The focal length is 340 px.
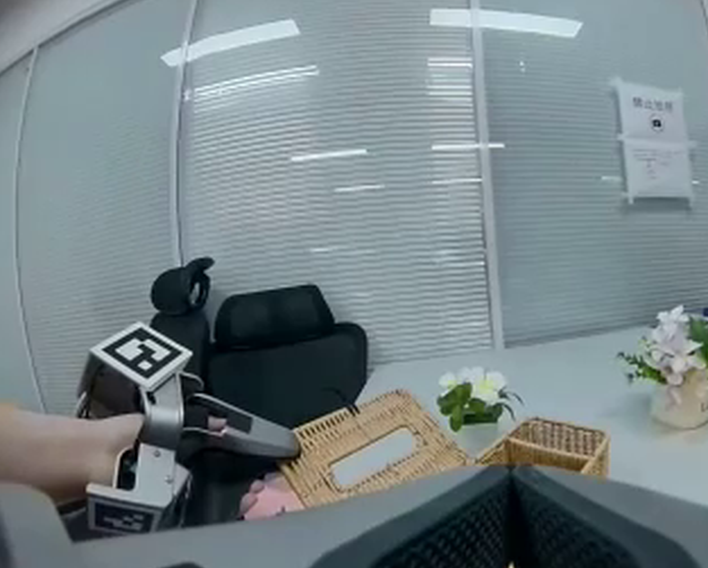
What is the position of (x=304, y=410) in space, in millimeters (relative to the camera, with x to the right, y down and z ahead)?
(-159, 363, 1027)

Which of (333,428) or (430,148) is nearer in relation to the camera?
(333,428)

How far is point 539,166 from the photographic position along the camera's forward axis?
101.0 centimetres

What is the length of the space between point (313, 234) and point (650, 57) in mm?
1465

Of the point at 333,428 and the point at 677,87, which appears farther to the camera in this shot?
the point at 677,87

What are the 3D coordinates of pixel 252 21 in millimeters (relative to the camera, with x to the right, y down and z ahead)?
(-463, -965, 1222)

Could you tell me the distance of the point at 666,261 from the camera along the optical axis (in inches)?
35.61

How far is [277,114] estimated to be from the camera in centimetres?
120.5

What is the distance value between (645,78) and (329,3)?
1243 millimetres

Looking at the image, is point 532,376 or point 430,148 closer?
point 532,376

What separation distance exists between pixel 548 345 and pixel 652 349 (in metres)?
0.636

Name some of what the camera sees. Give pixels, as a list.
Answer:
- lid (372, 444)

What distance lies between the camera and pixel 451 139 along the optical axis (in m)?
1.072

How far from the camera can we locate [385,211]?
1.133 metres

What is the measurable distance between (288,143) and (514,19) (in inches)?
36.34

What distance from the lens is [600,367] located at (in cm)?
69.7

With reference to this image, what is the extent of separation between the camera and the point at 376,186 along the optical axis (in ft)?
3.727

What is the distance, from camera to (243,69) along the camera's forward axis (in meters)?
1.232
